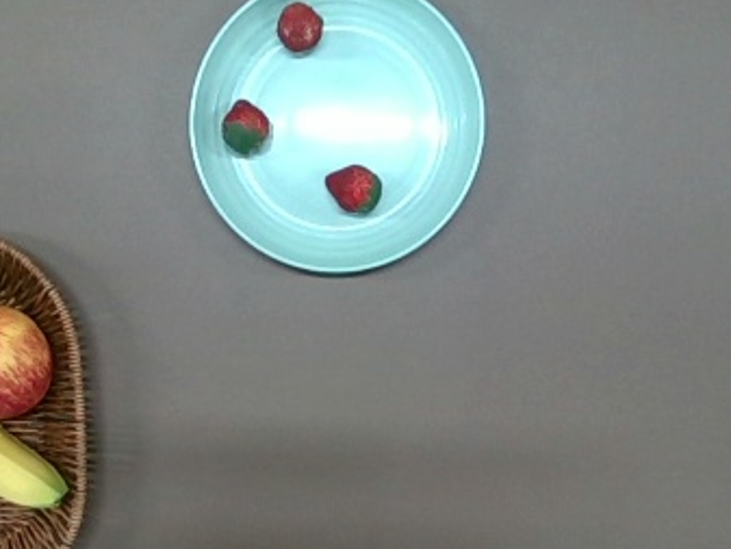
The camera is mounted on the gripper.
What depth would a depth sensor at the camera report for pixel (270, 120)?
About 585 mm.
How far from the camera would you say pixel (211, 543) is?
About 601 mm.
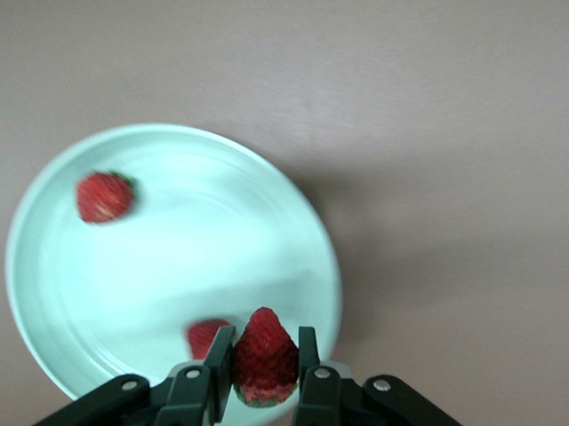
What depth would a depth sensor at the camera report for pixel (22, 71)?
About 209 mm.
How far from the camera would you say pixel (36, 137) is?
About 216 mm.
